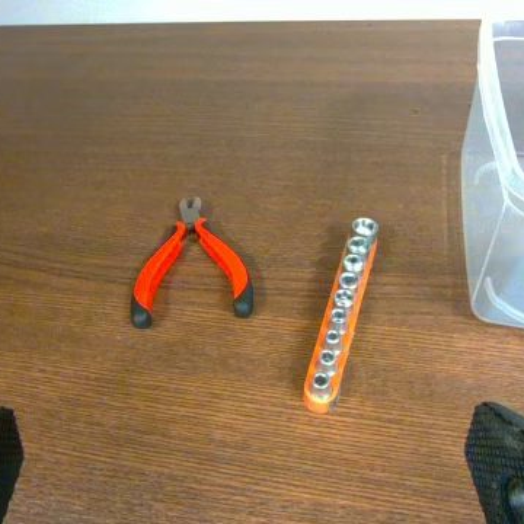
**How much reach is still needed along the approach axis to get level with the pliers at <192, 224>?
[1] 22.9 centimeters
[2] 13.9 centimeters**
[1]

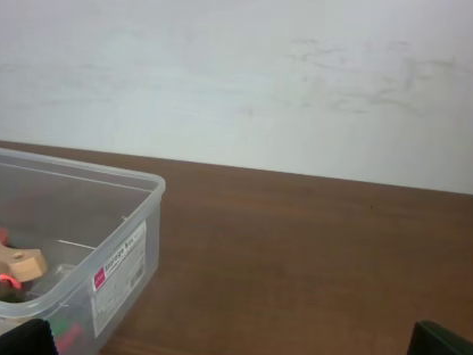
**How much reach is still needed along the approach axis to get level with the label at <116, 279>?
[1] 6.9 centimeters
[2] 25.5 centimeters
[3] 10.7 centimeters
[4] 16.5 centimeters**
[4]

